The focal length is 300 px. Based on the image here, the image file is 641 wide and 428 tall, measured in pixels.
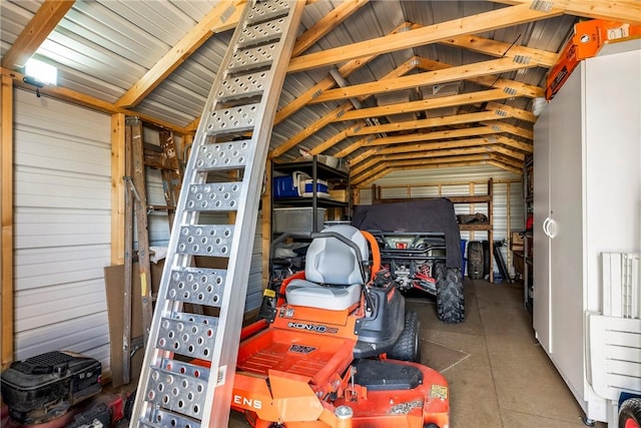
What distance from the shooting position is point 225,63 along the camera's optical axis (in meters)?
1.99

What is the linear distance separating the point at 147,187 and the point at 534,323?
4.66 metres

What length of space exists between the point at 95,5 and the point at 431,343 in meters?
4.39

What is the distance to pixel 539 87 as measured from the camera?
12.0 feet

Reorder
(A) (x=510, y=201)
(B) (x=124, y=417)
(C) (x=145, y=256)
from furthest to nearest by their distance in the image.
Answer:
1. (A) (x=510, y=201)
2. (C) (x=145, y=256)
3. (B) (x=124, y=417)

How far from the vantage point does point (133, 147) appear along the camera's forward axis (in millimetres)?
2936

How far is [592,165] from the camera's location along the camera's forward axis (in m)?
2.07

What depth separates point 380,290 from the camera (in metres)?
2.46

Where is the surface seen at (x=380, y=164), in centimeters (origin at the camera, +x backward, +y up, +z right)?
(-824, 134, 163)

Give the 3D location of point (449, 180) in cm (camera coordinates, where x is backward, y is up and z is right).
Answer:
(-827, 91, 353)

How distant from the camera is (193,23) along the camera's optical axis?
2459 mm

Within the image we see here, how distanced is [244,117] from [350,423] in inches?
64.8

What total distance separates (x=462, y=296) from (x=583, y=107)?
2.84 meters

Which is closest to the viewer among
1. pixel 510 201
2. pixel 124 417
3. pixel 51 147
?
pixel 124 417

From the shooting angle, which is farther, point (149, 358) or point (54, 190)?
point (54, 190)

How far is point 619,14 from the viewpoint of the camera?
200cm

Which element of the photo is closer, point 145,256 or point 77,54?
point 77,54

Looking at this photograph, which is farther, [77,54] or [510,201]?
[510,201]

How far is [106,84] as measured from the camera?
263 centimetres

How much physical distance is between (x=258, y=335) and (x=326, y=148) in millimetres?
3881

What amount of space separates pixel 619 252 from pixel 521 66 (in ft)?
6.77

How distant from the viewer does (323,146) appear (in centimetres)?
548

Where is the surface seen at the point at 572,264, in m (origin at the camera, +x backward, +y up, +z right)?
(-2.29, -0.38, 1.92)
